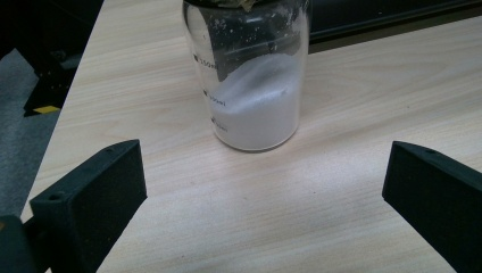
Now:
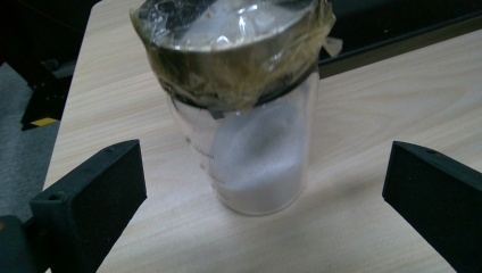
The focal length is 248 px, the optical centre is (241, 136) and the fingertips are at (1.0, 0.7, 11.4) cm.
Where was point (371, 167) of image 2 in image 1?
[358, 120]
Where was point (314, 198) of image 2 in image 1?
[304, 141]
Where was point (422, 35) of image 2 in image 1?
[412, 19]
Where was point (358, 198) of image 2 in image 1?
[344, 142]
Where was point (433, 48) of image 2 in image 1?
[422, 32]
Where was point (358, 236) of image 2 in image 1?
[341, 170]
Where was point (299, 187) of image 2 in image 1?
[291, 129]
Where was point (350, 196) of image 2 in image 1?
[337, 140]
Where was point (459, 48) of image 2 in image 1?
[446, 33]
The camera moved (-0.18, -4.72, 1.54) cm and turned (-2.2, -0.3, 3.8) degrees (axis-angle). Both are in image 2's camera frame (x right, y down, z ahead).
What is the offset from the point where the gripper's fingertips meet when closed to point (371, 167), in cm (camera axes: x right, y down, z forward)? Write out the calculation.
Same point in image 1: (358, 120)
Lens distortion: small
With the camera's turn undone = (358, 120) rotated by (2.2, 0.3, -3.8) degrees = (358, 103)
Shift in y = 103 - 167 = -64 px
Pixels from centre = 103 - 136 = -33 px
Depth = (focal length * move down - pixels from centre * move ahead) / shift = (248 * (-4.72) - (-33) * 1.54) / (-64) = (-1170.56 - (-50.82)) / (-64) = -1119.74 / (-64) = 17.5 cm
Right of the camera = (x - centre x) * depth / focal length = (371 - 241) * 17.5 / 248 = 9.2 cm
Down from the camera = (y - centre y) * depth / focal length = (167 - 136) * 17.5 / 248 = 2.2 cm
From the fingertips = (right, down, depth) - fingertips = (9.2, 2.2, 17.5) - (1.0, 0.7, 11.4) = (8.2, 1.5, 6.1) cm
If I closed now, would that point be between the fingertips? no
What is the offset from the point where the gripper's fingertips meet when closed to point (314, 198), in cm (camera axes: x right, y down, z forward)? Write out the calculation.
Same point in image 1: (304, 141)
Lens distortion: small
With the camera's turn undone = (304, 141) rotated by (2.2, 0.3, -3.8) degrees = (305, 127)
Shift in y = 127 - 198 = -71 px
Pixels from centre = 127 - 136 = -9 px
Depth = (focal length * move down - pixels from centre * move ahead) / shift = (248 * (-4.72) - (-9) * 1.54) / (-71) = (-1170.56 - (-13.86)) / (-71) = -1156.7 / (-71) = 16.3 cm
Right of the camera = (x - centre x) * depth / focal length = (314 - 241) * 16.3 / 248 = 4.8 cm
Down from the camera = (y - centre y) * depth / focal length = (198 - 136) * 16.3 / 248 = 4.1 cm
From the fingertips = (right, down, depth) - fingertips = (4.8, 4.1, 16.3) - (1.0, 0.7, 11.4) = (3.8, 3.4, 4.9) cm
If I closed now, would that point be between the fingertips? no
